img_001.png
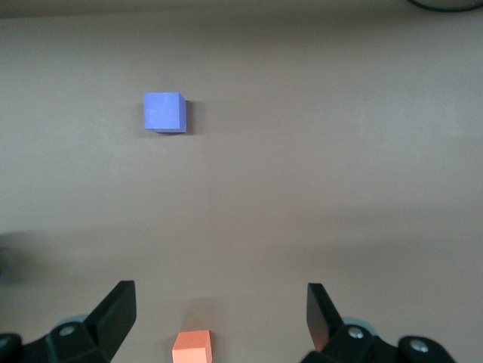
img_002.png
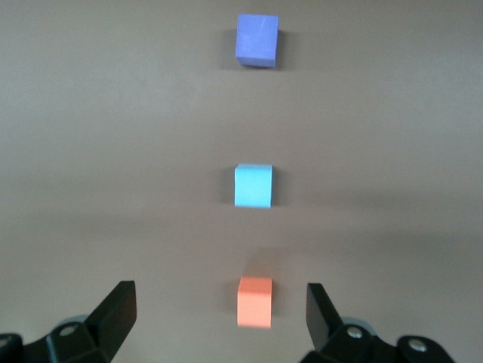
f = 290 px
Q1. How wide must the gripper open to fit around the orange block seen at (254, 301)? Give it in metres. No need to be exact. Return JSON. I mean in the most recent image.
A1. {"value_m": 0.06}

